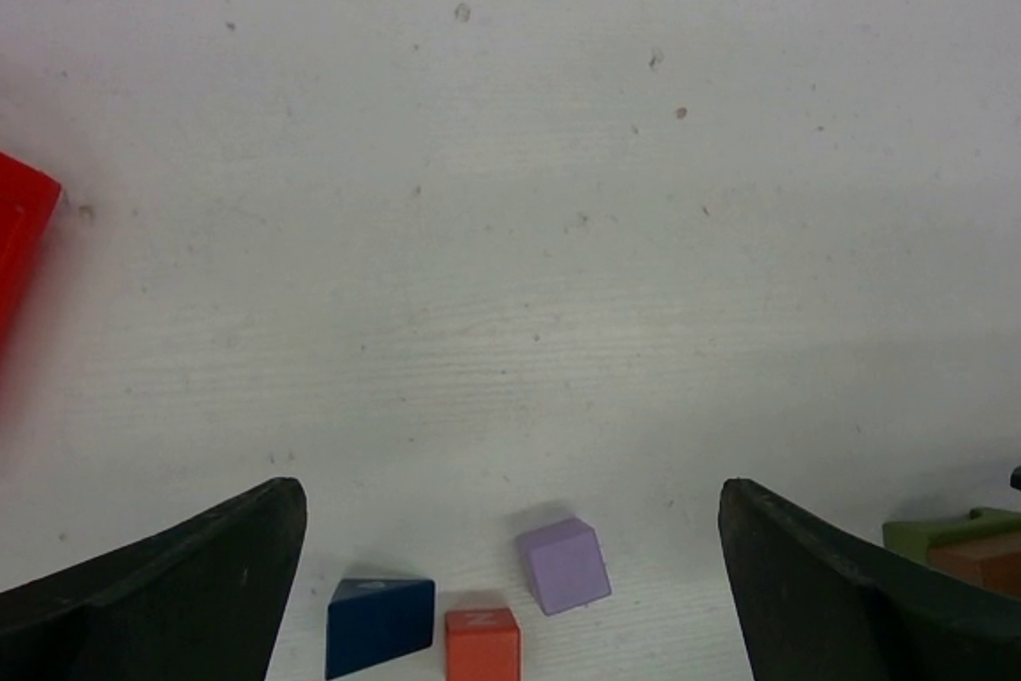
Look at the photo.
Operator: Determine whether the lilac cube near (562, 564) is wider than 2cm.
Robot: Yep.
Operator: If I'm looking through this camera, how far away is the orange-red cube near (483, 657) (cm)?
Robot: It's roughly 27.6cm from the lens.
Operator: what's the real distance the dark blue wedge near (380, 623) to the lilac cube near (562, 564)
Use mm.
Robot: Roughly 77mm in a straight line.
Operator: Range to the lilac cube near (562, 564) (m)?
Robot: The camera is 0.284m from the lilac cube near (562, 564).
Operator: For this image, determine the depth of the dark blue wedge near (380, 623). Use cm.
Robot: I'd say 27.7cm.
